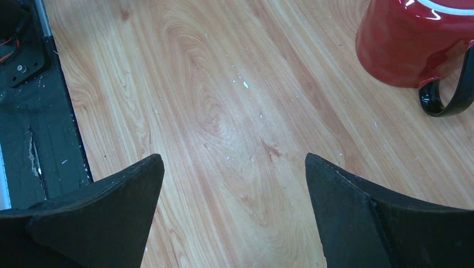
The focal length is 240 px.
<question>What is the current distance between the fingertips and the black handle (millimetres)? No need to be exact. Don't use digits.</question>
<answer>One hundred sixty-three millimetres</answer>
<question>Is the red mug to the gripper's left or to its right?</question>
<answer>Right</answer>
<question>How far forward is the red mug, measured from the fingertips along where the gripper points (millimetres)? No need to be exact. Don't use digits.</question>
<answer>Sixty-four millimetres</answer>
